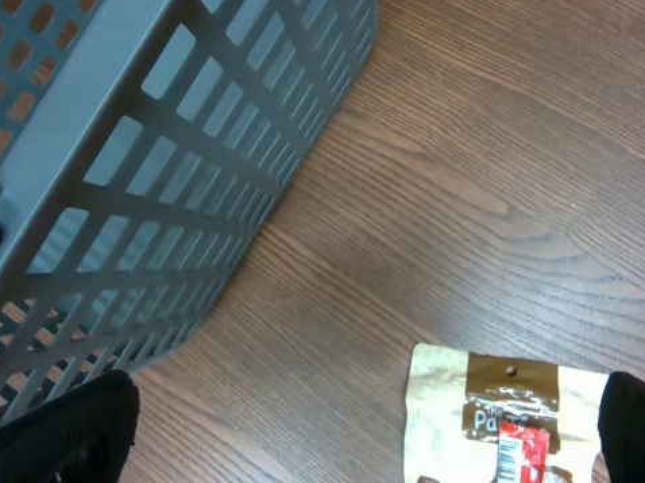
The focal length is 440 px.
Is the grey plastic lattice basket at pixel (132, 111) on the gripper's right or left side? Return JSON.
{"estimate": "left"}

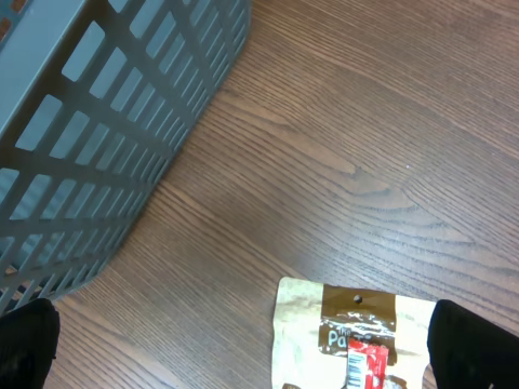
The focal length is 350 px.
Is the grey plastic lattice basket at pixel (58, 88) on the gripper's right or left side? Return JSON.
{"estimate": "left"}

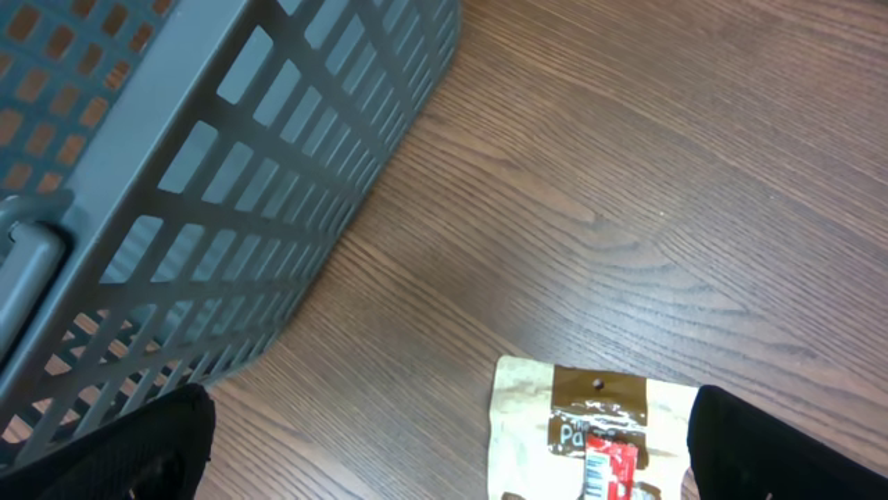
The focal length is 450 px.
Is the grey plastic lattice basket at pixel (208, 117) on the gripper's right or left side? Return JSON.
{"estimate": "left"}

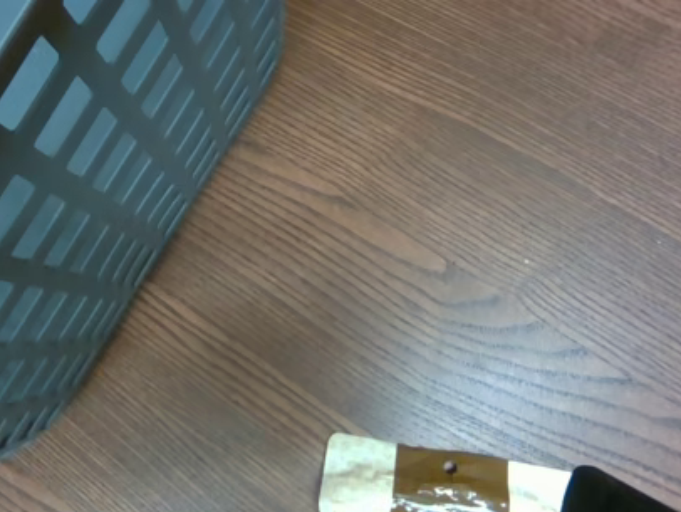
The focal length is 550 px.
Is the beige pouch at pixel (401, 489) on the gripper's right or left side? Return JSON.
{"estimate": "right"}

